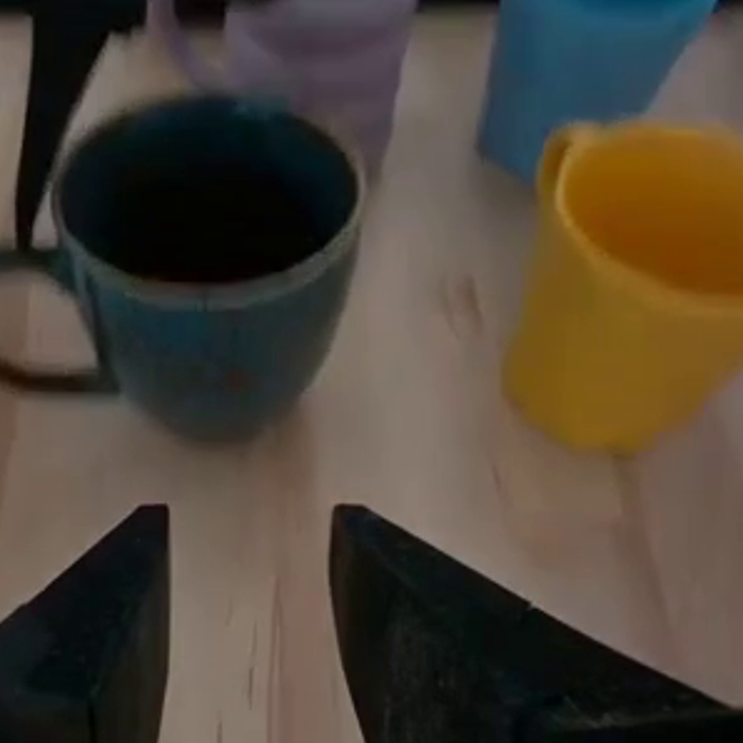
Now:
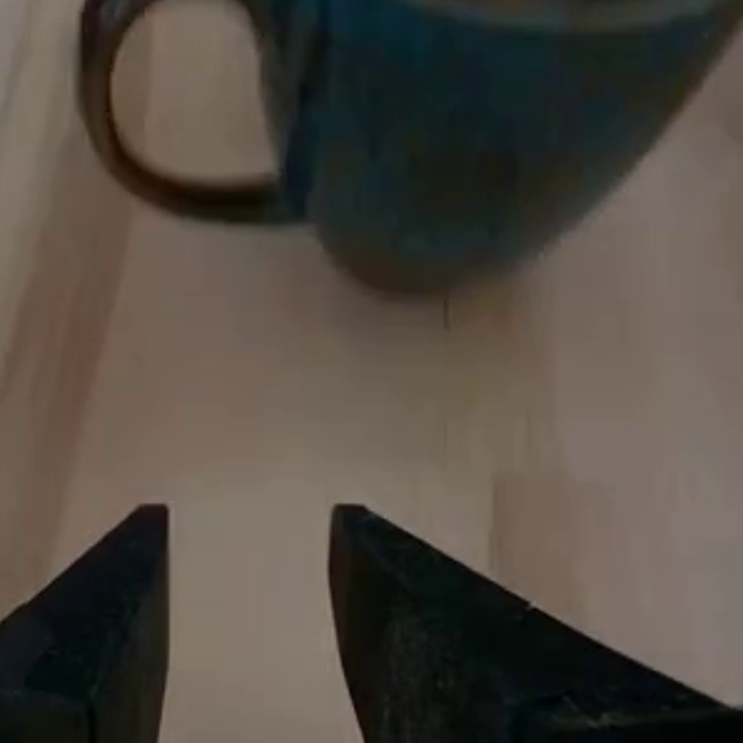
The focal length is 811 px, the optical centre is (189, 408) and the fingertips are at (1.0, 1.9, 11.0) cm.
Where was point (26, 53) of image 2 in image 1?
out of view
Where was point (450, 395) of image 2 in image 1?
[246, 513]
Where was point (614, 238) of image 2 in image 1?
[357, 380]
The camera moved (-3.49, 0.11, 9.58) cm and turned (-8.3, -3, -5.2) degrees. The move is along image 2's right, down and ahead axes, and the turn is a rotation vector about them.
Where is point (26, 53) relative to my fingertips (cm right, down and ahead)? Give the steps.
In image 1: out of view, so can't triangulate
Depth by eye ≈ 28.7 cm
Right of the camera = (x - centre x) * depth / focal length = (26 - 189) * 28.7 / 811 = -5.8 cm
Down from the camera = (y - centre y) * depth / focal length = (53 - 408) * 28.7 / 811 = -12.6 cm
Offset = (right, down, depth) - fingertips = (-5.8, -12.6, 28.7) - (1.0, 1.9, 11.0) = (-6.8, -14.5, 17.7) cm
Is that point where the fingertips would close? no
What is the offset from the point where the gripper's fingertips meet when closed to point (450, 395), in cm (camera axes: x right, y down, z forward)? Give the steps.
In image 1: (246, 513)
Lens distortion: small
Without the rotation = (246, 513) rotated by (8.3, 3, 5.2) degrees = (284, 402)
Parallax in x = 284 - 450 = -166 px
Pixels from centre = 284 - 189 = 95 px
Depth = (focal length * move right - pixels from centre * move ahead) / parallax = (811 * (-3.49) - 95 * 9.58) / (-166) = (-2830.39 - 910.1) / (-166) = -3740.49 / (-166) = 22.5 cm
Right of the camera = (x - centre x) * depth / focal length = (450 - 189) * 22.5 / 811 = 7.2 cm
Down from the camera = (y - centre y) * depth / focal length = (395 - 408) * 22.5 / 811 = -0.4 cm
Offset = (right, down, depth) - fingertips = (7.2, -0.4, 22.5) - (1.0, 1.9, 11.0) = (6.2, -2.3, 11.5) cm
Is that point where the fingertips would close? no
